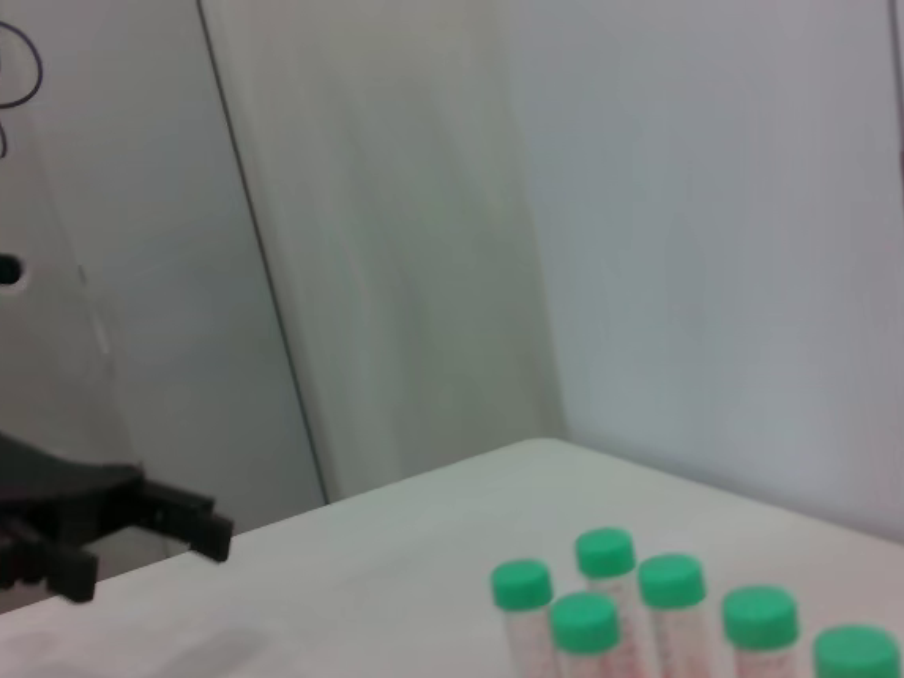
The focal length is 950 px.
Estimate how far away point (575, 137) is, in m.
0.772
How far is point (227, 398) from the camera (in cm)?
206.4
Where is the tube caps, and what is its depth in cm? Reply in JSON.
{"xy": [666, 582], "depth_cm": 31.0}
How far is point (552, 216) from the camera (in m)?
0.836
